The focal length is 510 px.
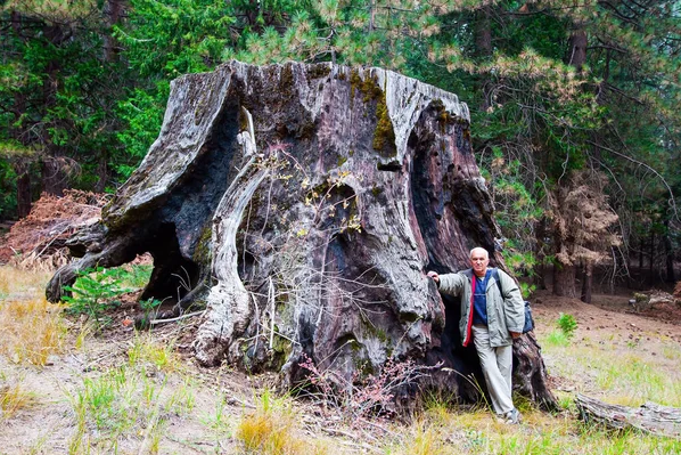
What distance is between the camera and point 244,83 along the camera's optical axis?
202 inches

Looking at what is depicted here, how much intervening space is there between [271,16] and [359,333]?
12.4m

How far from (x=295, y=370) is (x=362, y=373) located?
59 cm

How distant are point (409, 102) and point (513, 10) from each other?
11904mm

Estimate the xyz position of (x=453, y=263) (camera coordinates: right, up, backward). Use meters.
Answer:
(1.19, -0.38, -5.39)

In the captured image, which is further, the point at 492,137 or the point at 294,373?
the point at 492,137

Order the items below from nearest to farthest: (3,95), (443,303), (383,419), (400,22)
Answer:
(383,419) → (443,303) → (400,22) → (3,95)

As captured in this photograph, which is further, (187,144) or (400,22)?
(400,22)

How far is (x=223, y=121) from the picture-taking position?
5302mm

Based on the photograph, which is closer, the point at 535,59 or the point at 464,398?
the point at 464,398

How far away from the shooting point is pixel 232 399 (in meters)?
3.67

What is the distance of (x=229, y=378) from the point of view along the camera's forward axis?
4.07 m

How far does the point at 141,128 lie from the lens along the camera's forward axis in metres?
12.9

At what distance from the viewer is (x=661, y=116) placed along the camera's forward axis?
1320 centimetres

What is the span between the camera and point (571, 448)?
3.80 metres

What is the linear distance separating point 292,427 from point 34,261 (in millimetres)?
8769

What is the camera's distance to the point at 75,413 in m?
2.98

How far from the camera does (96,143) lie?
50.7 ft

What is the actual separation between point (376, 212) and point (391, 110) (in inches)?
39.7

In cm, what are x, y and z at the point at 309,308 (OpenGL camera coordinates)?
(-27, -69, -438)

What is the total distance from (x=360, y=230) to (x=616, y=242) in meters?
11.3

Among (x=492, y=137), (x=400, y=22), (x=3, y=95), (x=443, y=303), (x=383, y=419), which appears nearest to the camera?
(x=383, y=419)

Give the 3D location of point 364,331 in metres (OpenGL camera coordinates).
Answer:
(0.21, -0.91, -4.50)
